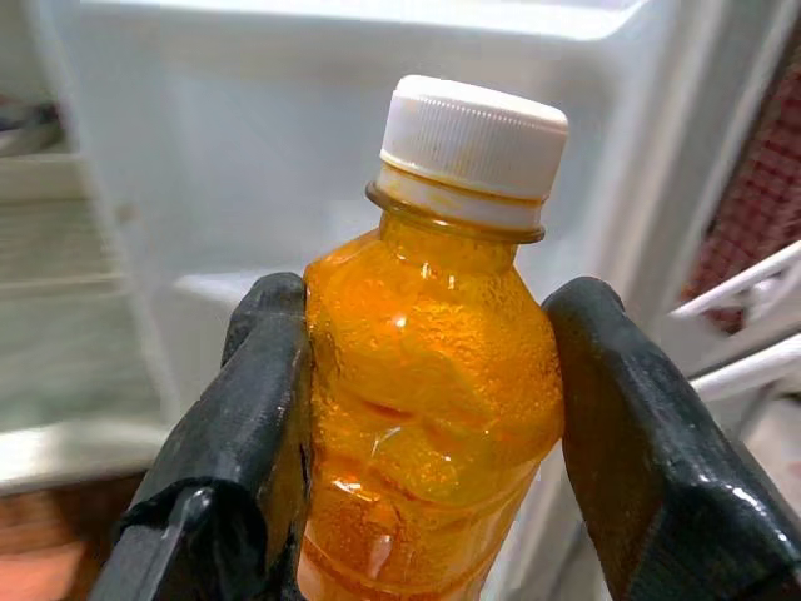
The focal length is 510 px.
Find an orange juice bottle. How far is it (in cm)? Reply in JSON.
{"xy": [438, 385], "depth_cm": 7.4}
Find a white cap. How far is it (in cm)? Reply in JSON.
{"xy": [473, 138], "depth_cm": 6.9}
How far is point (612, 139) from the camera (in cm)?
22.6
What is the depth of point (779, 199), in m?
1.154
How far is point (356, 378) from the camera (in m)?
0.076
